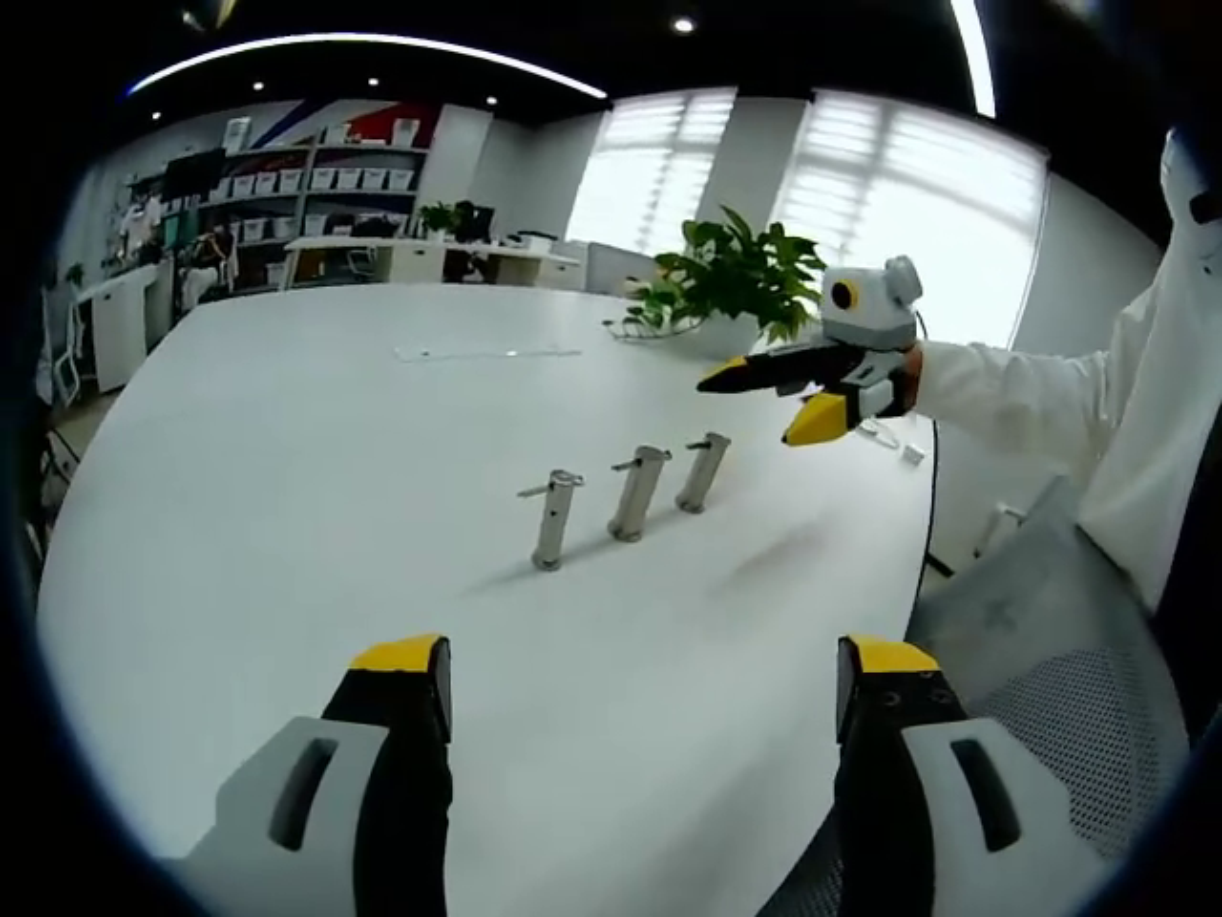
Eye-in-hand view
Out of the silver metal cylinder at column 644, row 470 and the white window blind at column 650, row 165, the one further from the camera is the white window blind.
